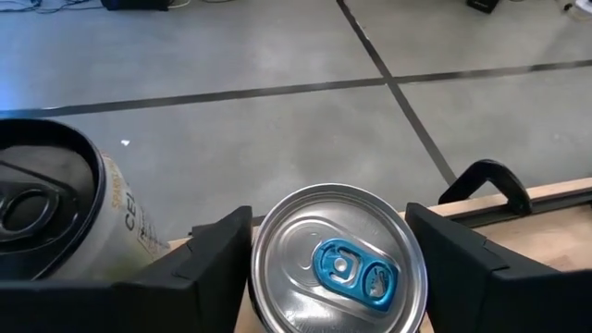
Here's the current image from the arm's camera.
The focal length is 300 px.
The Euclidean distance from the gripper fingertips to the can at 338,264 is 20 mm.
